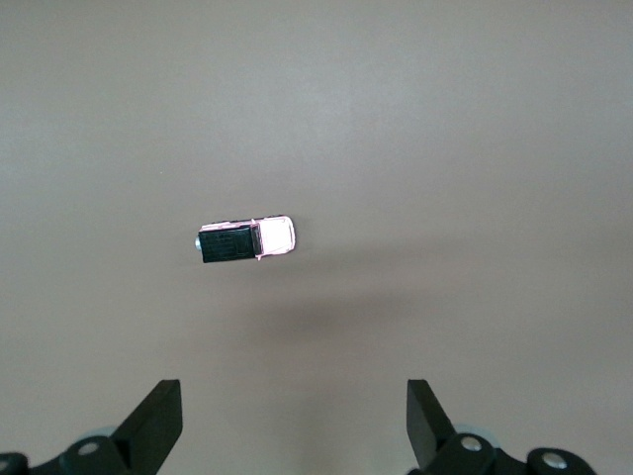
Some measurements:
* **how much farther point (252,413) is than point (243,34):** 10.3 centimetres
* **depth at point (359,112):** 50.8 centimetres
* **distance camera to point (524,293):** 55.0 centimetres
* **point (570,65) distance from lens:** 49.1 centimetres
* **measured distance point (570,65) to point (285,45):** 36.9 centimetres
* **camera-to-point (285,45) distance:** 49.4 centimetres
